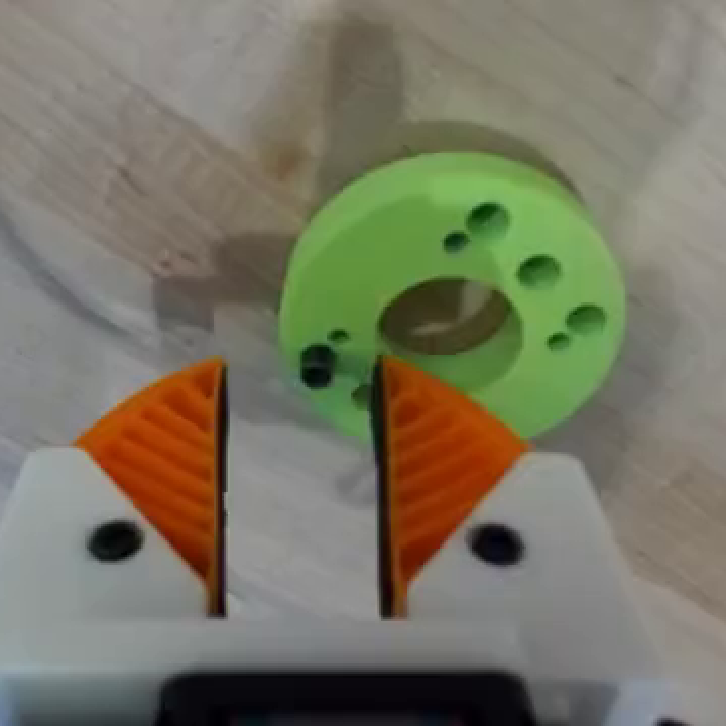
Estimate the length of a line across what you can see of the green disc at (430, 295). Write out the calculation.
True size ≈ 8.4 cm
Opposite edges: (283, 295), (624, 295)
Size in the image = 624 - 283 = 341 px
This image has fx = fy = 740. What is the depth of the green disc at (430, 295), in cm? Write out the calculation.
Distance from the camera = focal length * true size / size in the image = 740 * 8.4 / 341 = 18.2 cm
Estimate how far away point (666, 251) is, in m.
0.196
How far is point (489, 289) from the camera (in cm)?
20.5
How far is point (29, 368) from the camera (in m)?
0.238
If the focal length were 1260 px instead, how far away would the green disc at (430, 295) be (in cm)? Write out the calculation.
Distance from the camera = focal length * true size / size in the image = 1260 * 8.4 / 341 = 31.0 cm
